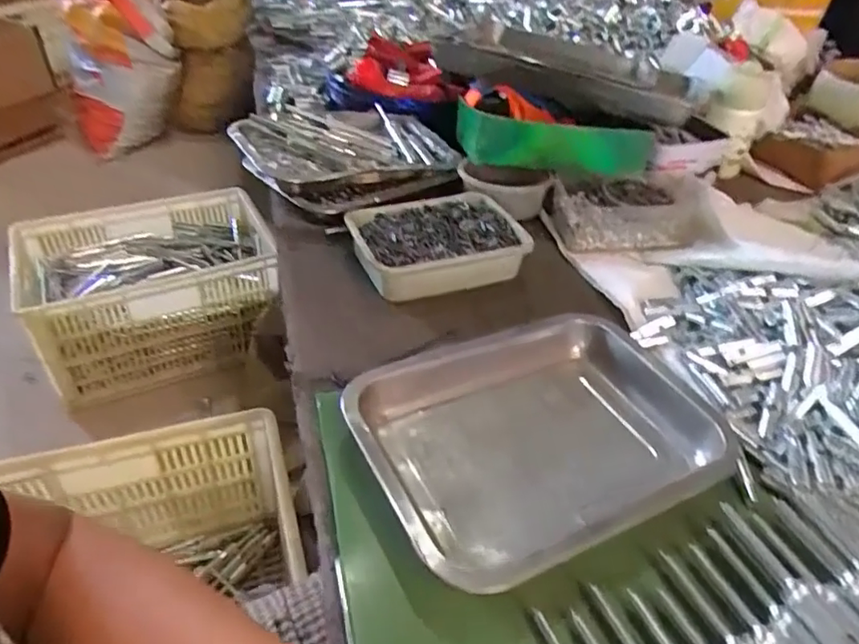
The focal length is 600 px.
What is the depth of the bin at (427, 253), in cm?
65.4
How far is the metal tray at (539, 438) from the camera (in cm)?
45.7
